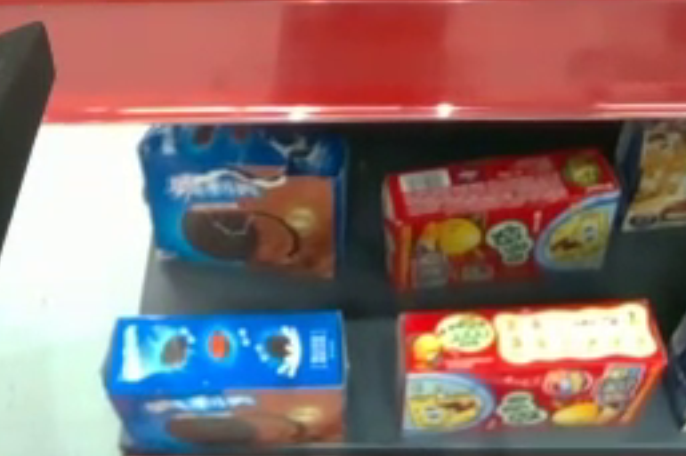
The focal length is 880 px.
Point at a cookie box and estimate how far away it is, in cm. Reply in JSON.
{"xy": [508, 366], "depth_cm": 47.4}
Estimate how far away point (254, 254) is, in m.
0.58
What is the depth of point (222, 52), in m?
0.24
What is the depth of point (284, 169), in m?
0.53
